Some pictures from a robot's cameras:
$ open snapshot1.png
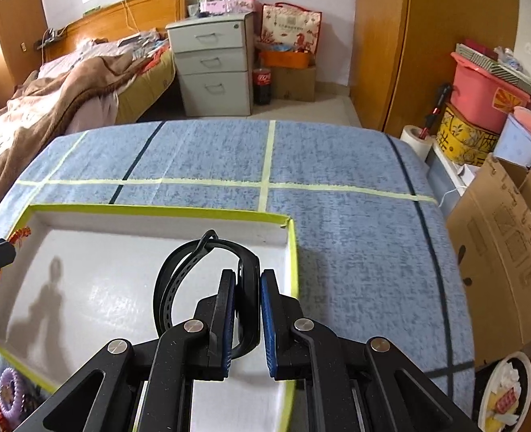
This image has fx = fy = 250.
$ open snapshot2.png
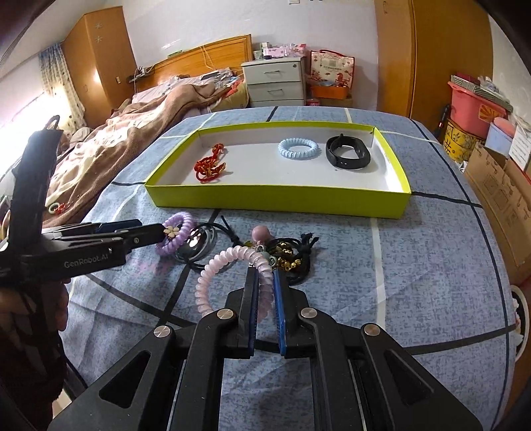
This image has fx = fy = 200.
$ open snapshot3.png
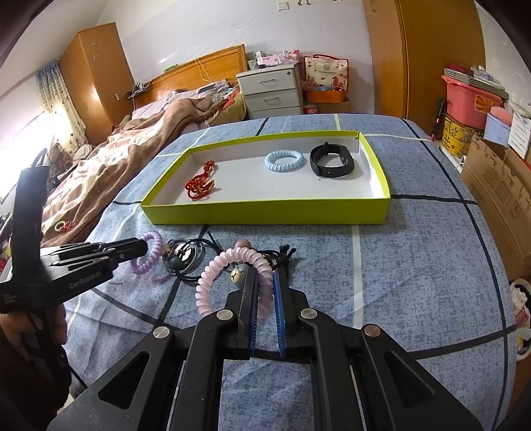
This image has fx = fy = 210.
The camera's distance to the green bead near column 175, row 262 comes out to 18cm.
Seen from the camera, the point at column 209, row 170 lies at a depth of 31cm.
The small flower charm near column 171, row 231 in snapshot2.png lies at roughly 18cm from the camera.
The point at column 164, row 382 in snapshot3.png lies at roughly 4cm from the camera.
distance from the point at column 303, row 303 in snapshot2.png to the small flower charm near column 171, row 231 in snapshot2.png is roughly 15cm
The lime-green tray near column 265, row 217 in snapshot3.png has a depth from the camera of 19cm.
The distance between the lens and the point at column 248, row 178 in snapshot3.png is 27cm.
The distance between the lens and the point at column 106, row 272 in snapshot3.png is 12cm.
